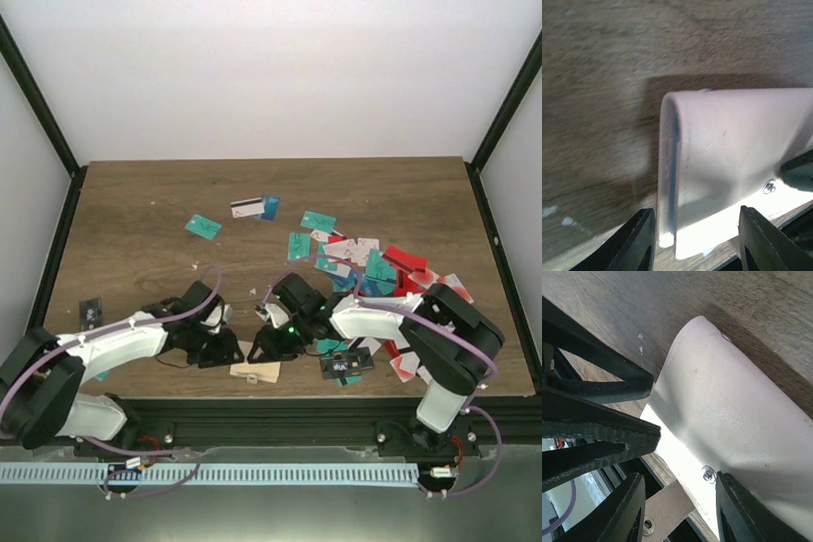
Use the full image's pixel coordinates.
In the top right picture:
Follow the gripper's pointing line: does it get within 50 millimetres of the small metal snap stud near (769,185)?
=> yes
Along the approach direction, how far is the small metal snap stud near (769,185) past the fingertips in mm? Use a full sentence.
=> For the fingertips to be even with the small metal snap stud near (769,185), the arm must advance 23 millimetres.
